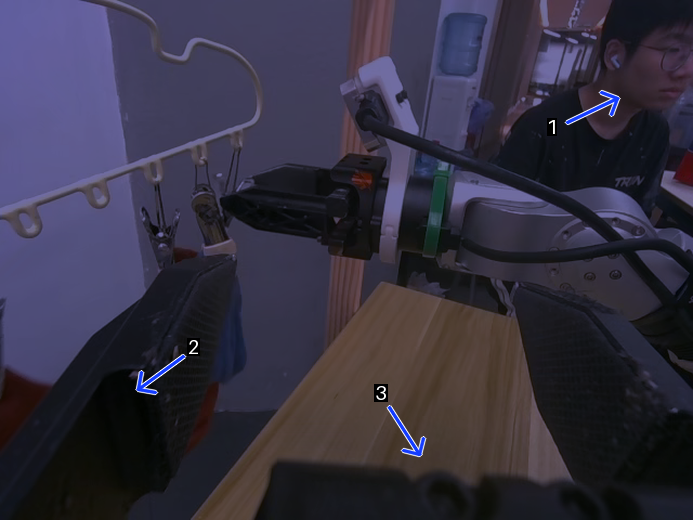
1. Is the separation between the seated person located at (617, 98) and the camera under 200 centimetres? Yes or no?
Yes.
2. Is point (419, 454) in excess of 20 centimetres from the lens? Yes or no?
Yes.
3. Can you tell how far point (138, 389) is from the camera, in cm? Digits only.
6.2
